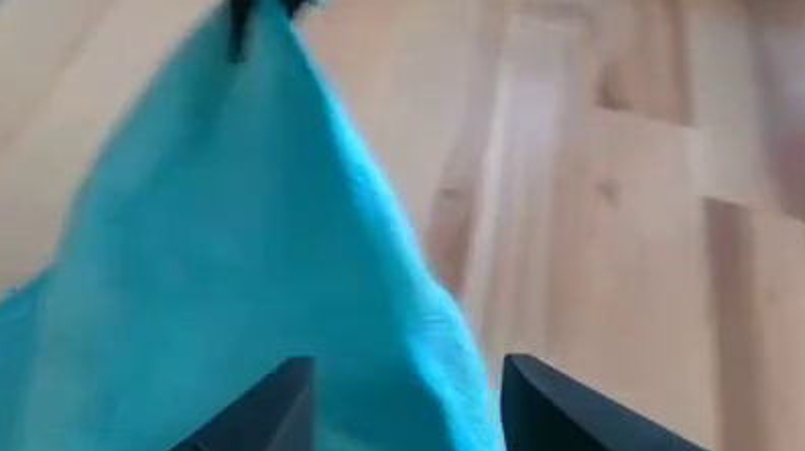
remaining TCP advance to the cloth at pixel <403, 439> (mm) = 56
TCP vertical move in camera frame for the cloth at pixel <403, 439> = down
